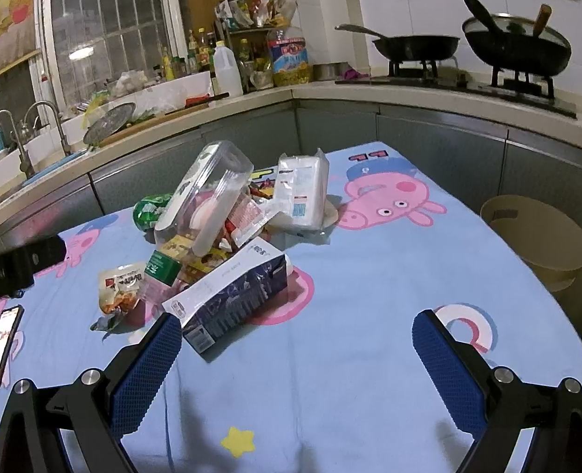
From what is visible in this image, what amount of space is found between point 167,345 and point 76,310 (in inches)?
13.64

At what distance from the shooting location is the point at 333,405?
193mm

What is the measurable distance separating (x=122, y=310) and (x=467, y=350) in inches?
12.59

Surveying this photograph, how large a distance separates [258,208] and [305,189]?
0.062m

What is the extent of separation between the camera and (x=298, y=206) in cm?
34.7

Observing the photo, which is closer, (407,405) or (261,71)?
(407,405)

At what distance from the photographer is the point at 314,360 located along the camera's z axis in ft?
0.749

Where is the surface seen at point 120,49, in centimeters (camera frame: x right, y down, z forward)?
(-92.1, -100.5, 109.5)

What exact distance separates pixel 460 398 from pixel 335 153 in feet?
1.850

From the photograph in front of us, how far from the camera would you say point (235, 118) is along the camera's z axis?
893 mm

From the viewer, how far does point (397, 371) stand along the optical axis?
8.06 inches

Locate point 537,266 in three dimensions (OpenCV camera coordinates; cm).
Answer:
(32.1, 3.9, 27.1)

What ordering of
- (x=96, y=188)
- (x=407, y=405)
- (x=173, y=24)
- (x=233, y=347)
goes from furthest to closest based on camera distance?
(x=173, y=24)
(x=96, y=188)
(x=233, y=347)
(x=407, y=405)

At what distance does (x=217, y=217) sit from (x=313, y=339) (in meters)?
0.167

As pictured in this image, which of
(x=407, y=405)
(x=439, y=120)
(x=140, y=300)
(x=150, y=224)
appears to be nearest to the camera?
(x=407, y=405)

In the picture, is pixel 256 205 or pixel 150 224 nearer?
pixel 256 205

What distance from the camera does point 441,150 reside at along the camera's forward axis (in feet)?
2.003

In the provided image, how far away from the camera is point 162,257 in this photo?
0.922 ft

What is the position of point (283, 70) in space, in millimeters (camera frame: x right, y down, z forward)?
(-35, -713, 1089)

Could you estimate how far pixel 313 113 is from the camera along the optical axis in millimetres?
944

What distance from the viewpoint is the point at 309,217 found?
338mm

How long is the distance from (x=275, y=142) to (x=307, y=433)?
0.973 m

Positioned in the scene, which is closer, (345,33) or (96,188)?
(96,188)
